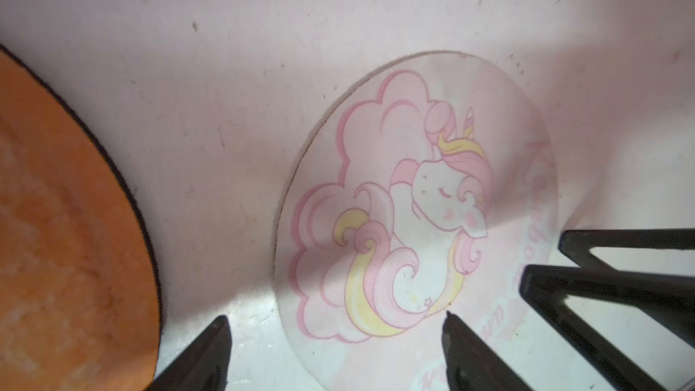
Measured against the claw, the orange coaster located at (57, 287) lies left.
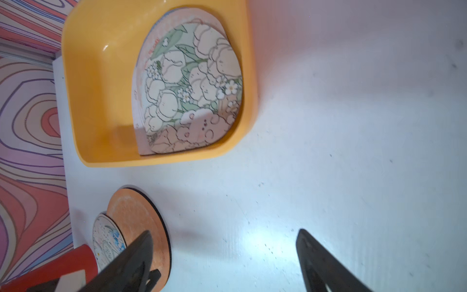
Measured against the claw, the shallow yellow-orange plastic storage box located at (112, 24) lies left.
